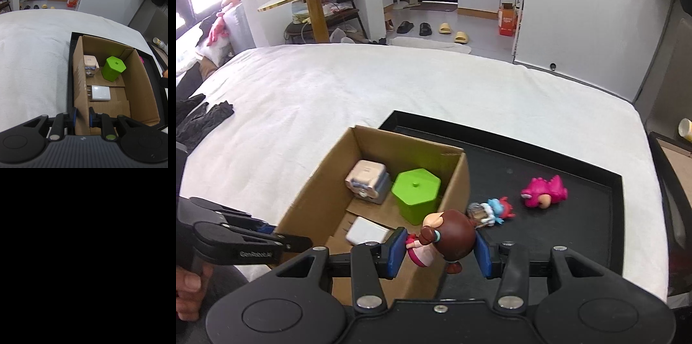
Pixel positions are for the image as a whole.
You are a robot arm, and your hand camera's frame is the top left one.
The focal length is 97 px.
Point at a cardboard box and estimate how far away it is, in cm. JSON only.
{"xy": [142, 84], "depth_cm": 19.8}
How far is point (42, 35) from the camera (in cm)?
30.9
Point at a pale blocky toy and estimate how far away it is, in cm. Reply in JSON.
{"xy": [91, 67], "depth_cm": 21.8}
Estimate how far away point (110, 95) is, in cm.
24.5
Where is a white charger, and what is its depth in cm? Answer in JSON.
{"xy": [100, 94], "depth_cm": 21.9}
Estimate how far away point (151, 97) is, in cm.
16.8
